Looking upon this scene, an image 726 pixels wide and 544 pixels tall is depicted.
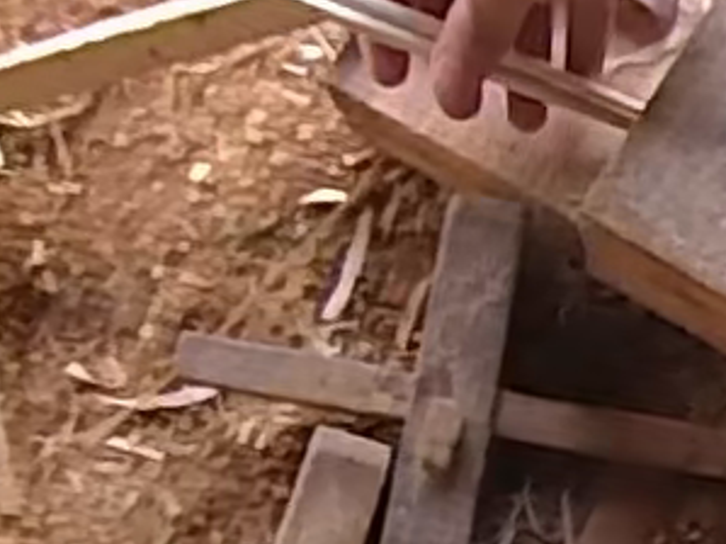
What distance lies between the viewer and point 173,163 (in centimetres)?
64.8

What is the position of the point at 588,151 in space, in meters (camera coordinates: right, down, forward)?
(0.081, -0.043, 0.546)

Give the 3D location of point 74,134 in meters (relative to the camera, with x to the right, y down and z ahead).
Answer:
(-0.115, -0.055, 0.663)

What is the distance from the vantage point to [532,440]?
1.857 ft

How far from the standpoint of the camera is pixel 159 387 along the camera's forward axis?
62.5 centimetres

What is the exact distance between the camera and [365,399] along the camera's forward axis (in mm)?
575

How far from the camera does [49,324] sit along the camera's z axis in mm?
642

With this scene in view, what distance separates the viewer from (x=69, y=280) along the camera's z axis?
64.6 centimetres

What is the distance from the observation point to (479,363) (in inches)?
21.16

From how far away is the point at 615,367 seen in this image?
0.596 meters

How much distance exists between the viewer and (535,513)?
577mm
